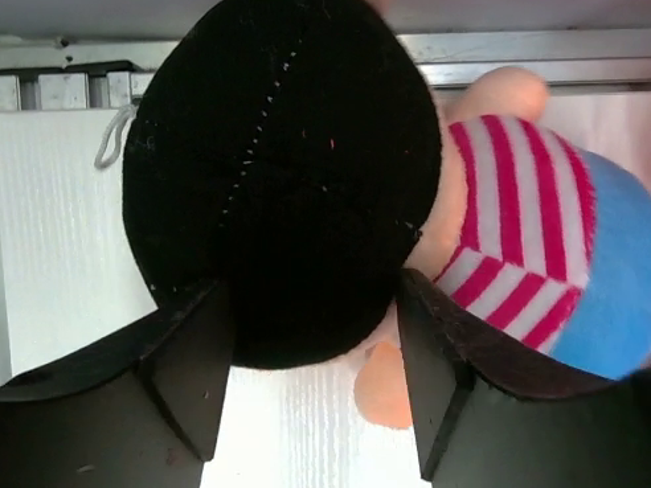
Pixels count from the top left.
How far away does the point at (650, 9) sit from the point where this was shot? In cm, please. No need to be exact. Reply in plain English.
The estimated depth of the point at (650, 9) from the camera is 19 centimeters.
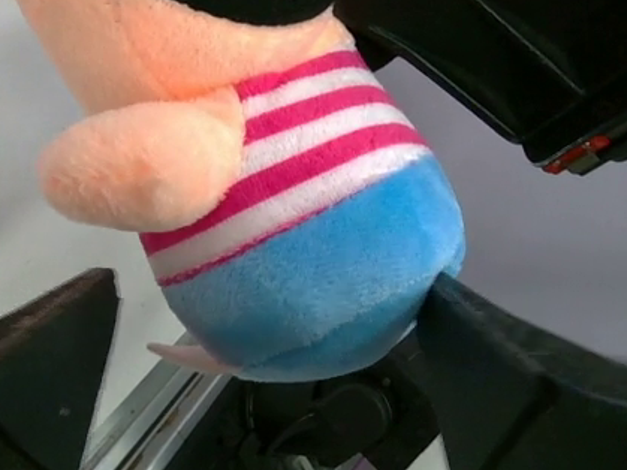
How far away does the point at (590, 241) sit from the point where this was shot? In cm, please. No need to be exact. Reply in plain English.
The estimated depth of the point at (590, 241) from the camera is 57 centimeters.
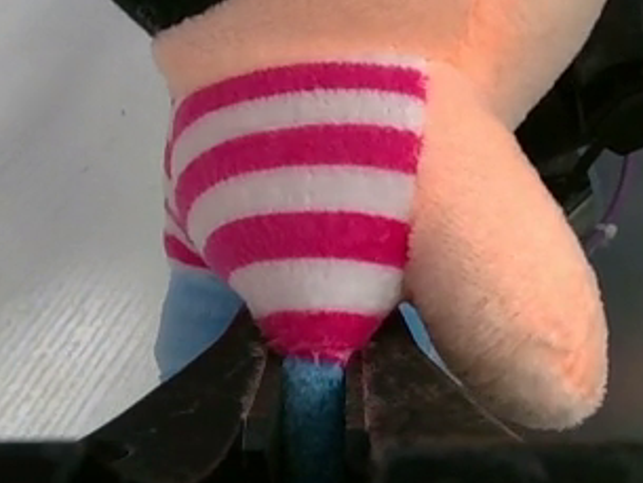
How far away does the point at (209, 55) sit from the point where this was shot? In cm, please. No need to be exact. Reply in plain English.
The estimated depth of the point at (209, 55) from the camera is 12 centimeters.
